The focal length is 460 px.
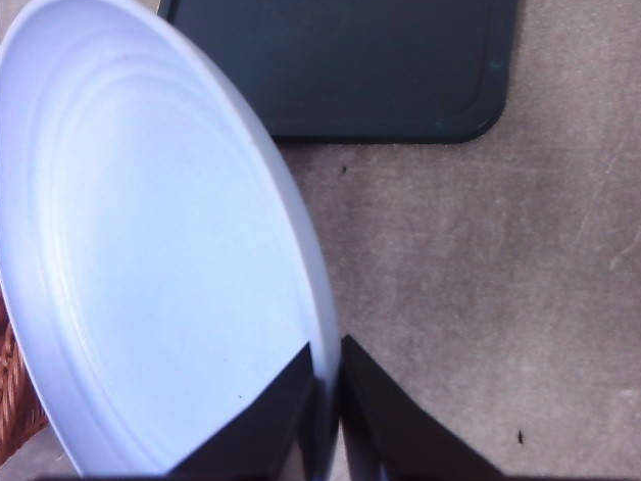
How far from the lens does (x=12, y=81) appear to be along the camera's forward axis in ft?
0.576

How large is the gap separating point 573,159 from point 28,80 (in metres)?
0.234

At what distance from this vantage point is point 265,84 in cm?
30.6

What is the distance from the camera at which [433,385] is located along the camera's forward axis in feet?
0.741

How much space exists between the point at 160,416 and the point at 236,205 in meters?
0.111

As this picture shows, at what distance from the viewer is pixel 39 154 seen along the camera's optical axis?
202 millimetres

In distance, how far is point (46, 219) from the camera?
0.215m

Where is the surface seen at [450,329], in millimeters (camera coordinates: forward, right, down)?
(227, 64, 44)

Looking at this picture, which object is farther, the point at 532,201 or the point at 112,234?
the point at 532,201

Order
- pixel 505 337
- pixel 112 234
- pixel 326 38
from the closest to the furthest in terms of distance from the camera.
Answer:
1. pixel 112 234
2. pixel 505 337
3. pixel 326 38

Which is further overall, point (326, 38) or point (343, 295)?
point (326, 38)

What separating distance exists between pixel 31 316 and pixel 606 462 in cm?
26.2

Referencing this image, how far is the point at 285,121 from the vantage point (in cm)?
29.2

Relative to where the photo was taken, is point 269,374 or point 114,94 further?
point 114,94

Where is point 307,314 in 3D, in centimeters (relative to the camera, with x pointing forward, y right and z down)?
(9.6, -0.3, 1.5)

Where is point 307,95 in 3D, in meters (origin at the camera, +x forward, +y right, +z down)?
(0.289, -0.008, -0.091)

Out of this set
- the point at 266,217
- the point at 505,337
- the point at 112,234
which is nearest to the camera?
the point at 266,217

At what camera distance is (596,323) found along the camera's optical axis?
0.658 ft

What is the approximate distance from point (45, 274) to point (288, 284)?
0.155m

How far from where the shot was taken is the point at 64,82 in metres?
0.172

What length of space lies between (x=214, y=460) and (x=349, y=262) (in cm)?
19.4

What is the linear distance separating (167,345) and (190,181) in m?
0.073

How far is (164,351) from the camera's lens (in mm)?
188
